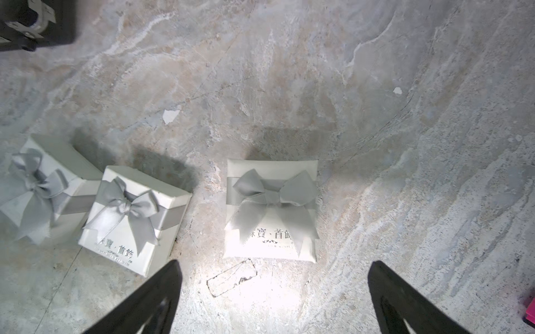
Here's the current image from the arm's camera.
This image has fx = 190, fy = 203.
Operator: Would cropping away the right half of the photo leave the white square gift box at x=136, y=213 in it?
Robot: yes
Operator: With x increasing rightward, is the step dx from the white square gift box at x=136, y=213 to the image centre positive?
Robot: yes
